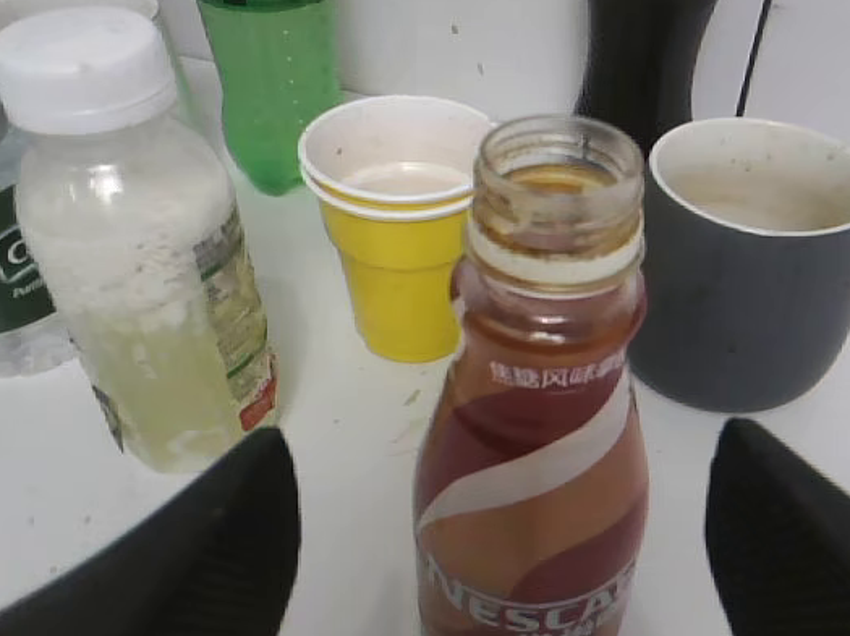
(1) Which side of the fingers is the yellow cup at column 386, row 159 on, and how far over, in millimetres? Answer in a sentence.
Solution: The off-center distance of the yellow cup at column 386, row 159 from the gripper centerline is 43 millimetres left.
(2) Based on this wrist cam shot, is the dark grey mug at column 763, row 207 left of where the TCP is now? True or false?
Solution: false
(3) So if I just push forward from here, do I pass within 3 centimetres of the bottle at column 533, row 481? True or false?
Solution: true
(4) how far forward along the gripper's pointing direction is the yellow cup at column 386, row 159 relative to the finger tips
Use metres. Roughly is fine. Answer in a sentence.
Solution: Along the gripper's pointing direction, the yellow cup at column 386, row 159 lies ahead of the fingertips by 0.21 metres.
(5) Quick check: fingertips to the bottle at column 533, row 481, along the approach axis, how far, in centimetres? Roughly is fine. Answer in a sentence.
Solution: The approach-axis offset between the TCP and the bottle at column 533, row 481 is 3 centimetres.
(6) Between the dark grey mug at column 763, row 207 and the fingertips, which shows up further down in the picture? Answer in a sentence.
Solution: In the picture, the fingertips appear further down.
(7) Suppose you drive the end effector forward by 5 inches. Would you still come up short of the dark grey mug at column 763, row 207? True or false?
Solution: true
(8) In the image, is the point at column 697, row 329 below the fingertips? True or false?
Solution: False.
